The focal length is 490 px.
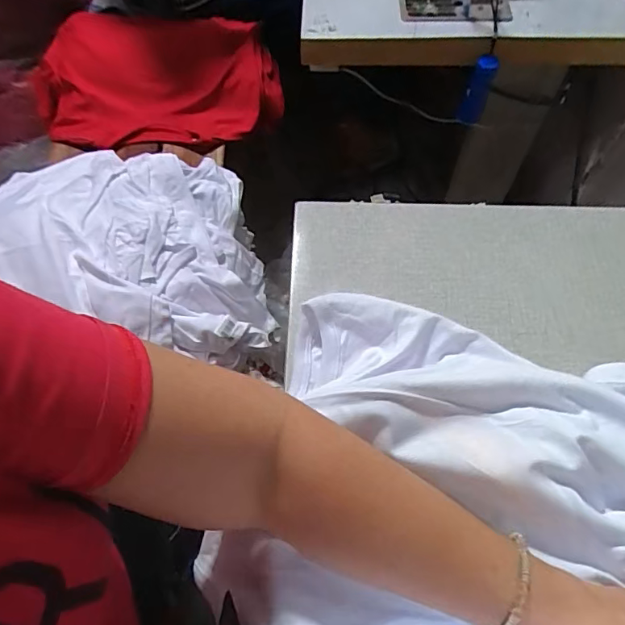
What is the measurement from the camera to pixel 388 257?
46.1 cm

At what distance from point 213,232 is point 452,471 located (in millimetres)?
516

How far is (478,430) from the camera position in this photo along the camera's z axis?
1.148 feet

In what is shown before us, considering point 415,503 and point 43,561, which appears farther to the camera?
point 415,503

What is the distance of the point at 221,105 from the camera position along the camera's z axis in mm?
965

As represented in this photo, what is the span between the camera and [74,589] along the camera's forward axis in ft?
0.85

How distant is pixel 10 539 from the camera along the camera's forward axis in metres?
0.22

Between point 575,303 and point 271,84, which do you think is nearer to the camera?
point 575,303

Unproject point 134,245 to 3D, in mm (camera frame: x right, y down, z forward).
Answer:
(-237, -88, 647)

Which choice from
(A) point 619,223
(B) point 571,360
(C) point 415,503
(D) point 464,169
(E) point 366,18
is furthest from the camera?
(D) point 464,169

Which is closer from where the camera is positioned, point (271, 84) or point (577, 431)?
point (577, 431)

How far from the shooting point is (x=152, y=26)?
3.387 feet

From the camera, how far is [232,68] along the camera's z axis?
0.96 metres

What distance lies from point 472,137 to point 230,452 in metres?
0.80

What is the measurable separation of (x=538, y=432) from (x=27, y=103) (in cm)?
140.8

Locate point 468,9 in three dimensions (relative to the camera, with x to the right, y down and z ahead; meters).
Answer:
(0.211, -0.408, 0.675)

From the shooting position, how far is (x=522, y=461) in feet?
1.07

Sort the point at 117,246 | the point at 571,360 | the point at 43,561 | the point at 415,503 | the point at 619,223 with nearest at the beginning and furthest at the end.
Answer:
the point at 43,561, the point at 415,503, the point at 571,360, the point at 619,223, the point at 117,246

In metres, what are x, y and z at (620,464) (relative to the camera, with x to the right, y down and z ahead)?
(0.204, 0.101, 0.325)

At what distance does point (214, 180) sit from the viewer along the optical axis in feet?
2.51

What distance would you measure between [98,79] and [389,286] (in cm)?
84.7

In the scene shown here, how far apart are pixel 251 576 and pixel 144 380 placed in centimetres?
17.6

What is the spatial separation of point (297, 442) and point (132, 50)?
3.133 feet
